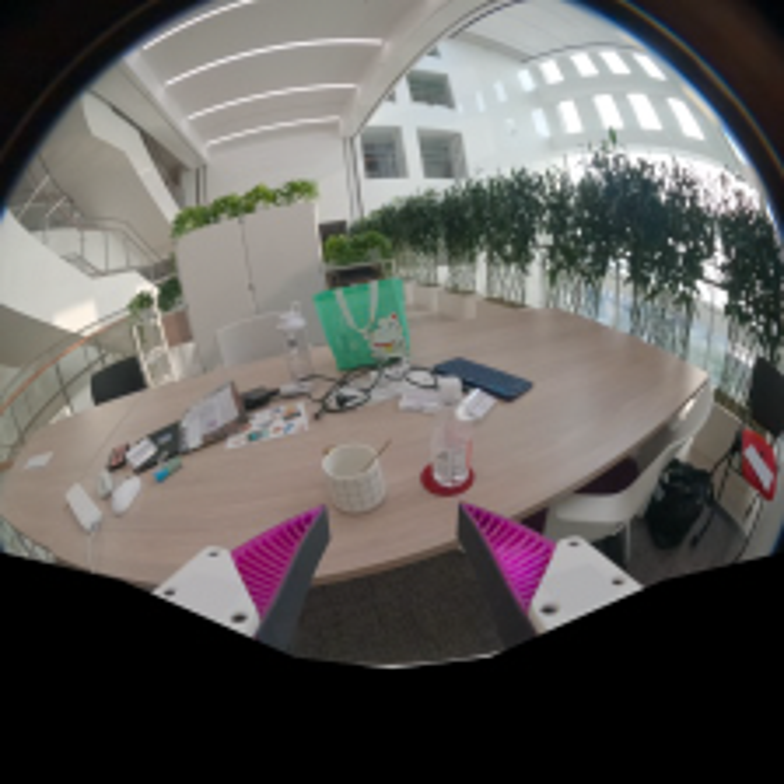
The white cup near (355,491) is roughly 0.076 m across.
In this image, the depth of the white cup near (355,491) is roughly 0.418 m.
